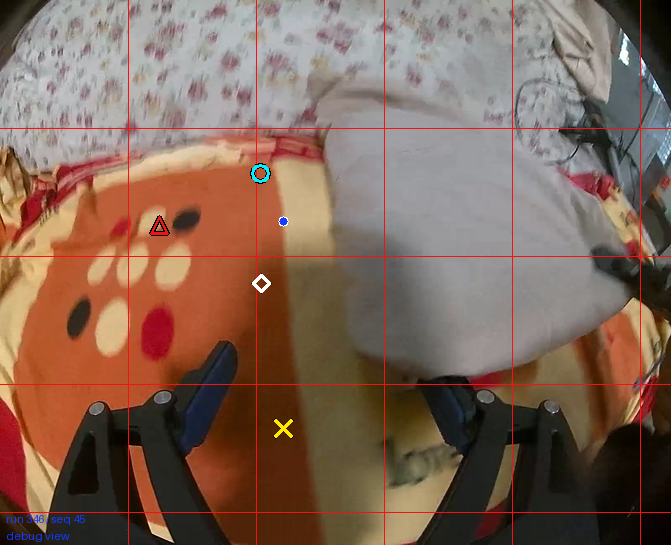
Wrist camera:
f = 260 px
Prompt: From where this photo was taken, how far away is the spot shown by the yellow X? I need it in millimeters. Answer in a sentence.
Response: From the lens, the spot shown by the yellow X is about 105 mm away.

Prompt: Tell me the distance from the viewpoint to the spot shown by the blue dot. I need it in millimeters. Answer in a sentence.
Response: Relative to the camera, the spot shown by the blue dot sits at a depth of 191 mm.

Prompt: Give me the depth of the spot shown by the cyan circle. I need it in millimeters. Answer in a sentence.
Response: The camera sees the spot shown by the cyan circle at a depth of 240 mm.

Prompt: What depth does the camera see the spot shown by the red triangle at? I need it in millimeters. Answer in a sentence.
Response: In camera coordinates, the spot shown by the red triangle has a depth of 182 mm.

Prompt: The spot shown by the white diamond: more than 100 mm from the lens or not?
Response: yep

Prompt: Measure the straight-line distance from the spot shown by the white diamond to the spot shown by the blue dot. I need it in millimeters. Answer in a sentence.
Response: The actual distance between the spot shown by the white diamond and the spot shown by the blue dot is close to 59 mm.

